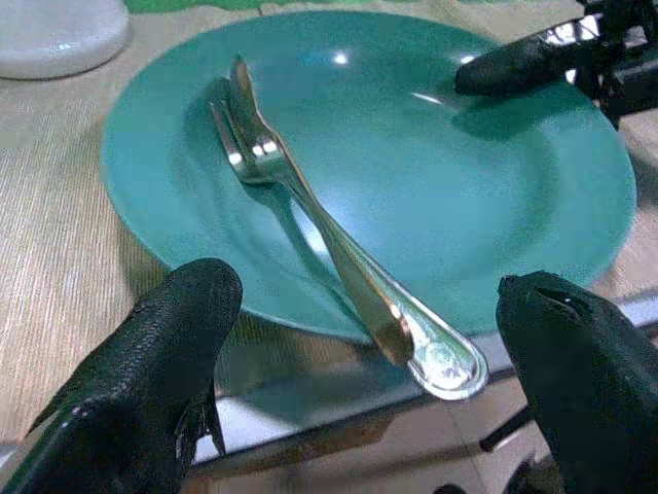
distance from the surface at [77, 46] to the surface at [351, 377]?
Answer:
24.3 centimetres.
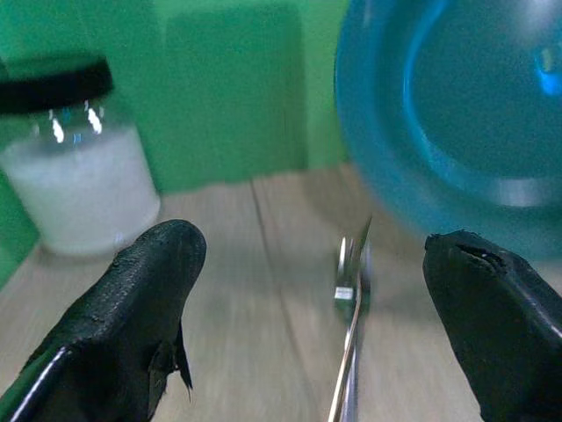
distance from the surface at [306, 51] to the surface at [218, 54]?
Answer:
8.5 centimetres.
